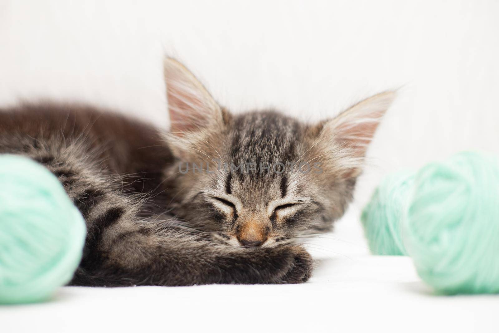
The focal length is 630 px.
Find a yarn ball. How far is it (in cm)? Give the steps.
Pixel: (387, 214)
Opposite edges: (379, 253), (396, 173)
Span in the image = √((396 − 379)² + (253 − 173)²) = 82 px
Actual span ≈ 4.2 cm
Depth = focal length × actual span / span in the image = 630 × 4.2 / 82 = 32.3 cm
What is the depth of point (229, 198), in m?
0.302
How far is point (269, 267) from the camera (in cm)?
26.9
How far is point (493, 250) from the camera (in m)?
0.222
